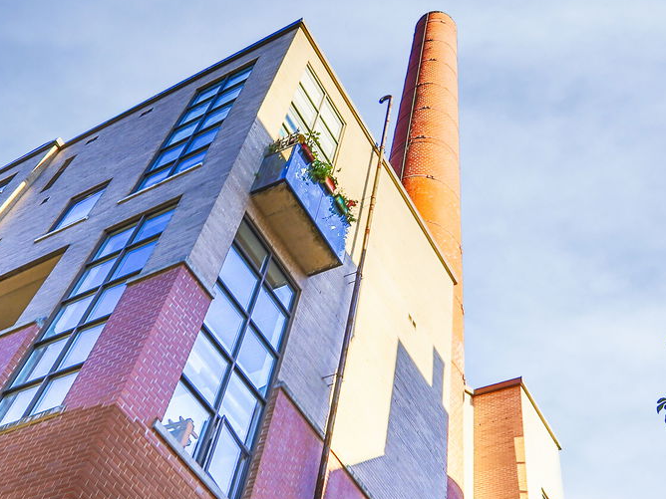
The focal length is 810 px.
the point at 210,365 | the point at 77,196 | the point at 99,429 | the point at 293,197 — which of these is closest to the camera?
the point at 99,429

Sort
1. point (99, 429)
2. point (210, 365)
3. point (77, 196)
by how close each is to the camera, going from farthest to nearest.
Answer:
point (77, 196) → point (210, 365) → point (99, 429)

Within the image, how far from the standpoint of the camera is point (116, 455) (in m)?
9.25

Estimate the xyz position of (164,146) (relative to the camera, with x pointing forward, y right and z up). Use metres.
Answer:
(16.74, -3.56, 2.16)

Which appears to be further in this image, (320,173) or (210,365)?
(320,173)

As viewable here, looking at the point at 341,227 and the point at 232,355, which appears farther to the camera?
the point at 341,227

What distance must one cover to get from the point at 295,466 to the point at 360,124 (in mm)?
10082

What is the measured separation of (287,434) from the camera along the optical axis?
12.8m

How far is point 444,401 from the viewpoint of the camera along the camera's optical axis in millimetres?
19922

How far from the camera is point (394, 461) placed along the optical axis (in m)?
16.1

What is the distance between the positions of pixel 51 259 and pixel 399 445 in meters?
7.76

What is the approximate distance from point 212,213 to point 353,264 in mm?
5367

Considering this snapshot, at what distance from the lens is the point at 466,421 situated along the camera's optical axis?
1038 inches

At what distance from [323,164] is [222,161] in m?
1.98

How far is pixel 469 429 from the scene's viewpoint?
26232 mm

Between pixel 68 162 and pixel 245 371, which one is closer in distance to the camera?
pixel 245 371

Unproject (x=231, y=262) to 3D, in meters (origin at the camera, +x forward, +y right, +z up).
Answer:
(13.33, -1.69, -0.20)

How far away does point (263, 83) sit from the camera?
16.6 metres

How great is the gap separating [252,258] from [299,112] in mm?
4617

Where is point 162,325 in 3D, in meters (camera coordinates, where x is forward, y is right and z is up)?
(10.82, -2.30, -1.00)

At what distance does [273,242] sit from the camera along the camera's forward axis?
14.6 metres

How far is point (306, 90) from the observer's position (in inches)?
715

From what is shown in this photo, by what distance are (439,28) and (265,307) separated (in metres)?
28.7
